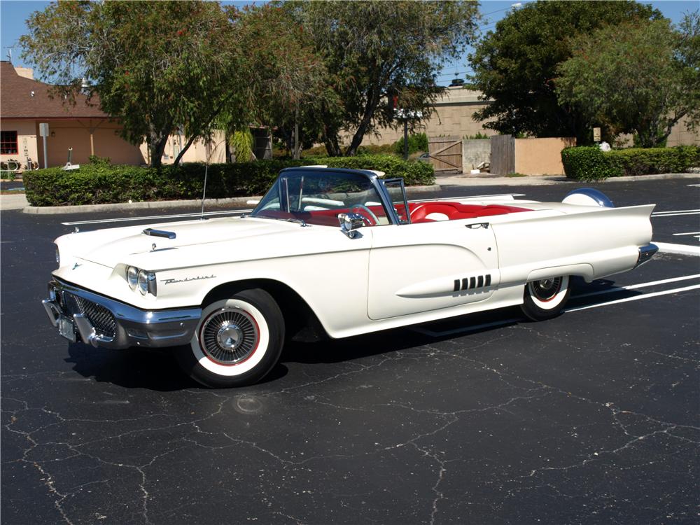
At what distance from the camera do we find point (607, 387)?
5340mm

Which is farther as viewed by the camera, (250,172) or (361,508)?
(250,172)

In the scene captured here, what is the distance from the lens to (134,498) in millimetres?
3764

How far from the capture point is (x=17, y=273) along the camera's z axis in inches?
392

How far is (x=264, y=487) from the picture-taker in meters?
3.87

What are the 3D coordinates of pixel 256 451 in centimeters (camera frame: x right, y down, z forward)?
(-53, 107, 431)

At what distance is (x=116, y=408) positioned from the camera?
5.00 metres

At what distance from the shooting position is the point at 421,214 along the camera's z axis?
22.8ft

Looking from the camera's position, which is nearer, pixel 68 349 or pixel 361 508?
pixel 361 508

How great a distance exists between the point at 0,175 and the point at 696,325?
37.9 m

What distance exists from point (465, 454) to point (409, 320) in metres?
1.82

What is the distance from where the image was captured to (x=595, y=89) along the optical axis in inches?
1137

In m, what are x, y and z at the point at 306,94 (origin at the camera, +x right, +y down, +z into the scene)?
(-1.38, -5.28, 23.95)

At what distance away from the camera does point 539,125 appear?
129 ft

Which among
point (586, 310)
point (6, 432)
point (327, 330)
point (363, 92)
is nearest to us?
point (6, 432)

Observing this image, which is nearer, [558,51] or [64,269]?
[64,269]

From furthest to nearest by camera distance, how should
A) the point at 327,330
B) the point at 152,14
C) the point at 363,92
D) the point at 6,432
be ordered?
the point at 363,92 → the point at 152,14 → the point at 327,330 → the point at 6,432

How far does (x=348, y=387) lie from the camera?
539cm

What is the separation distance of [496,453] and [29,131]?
4259cm

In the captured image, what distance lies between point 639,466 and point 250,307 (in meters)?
2.65

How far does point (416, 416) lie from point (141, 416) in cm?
175

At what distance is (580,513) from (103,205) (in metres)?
18.7

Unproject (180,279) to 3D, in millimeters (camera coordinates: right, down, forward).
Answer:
(-1094, 111, 4926)
